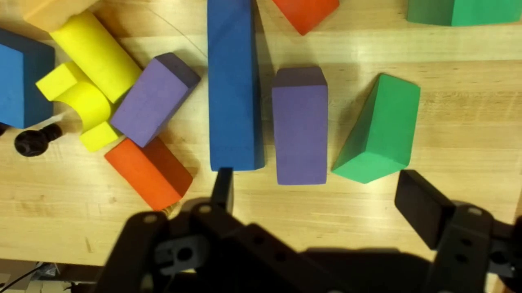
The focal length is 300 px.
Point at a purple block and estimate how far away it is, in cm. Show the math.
Pixel: (299, 86)
Opposite edges: (274, 126), (327, 125)
Size in pixels = √((327 - 274)² + (126 - 125)²) = 53 px
Real size ≈ 3.6 cm
Distance = focal length × real size / size in pixels = 300 × 3.6 / 53 = 20.4 cm
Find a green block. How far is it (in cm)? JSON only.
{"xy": [376, 153], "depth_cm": 23.0}
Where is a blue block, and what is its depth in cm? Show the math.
Pixel: (26, 55)
Opposite edges: (27, 38), (27, 127)
Size in pixels = 127 - 38 = 89 px
Real size ≈ 8.1 cm
Distance = focal length × real size / size in pixels = 300 × 8.1 / 89 = 27.3 cm
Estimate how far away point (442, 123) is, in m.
0.269
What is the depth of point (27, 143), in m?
0.281
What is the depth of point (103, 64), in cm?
25.0
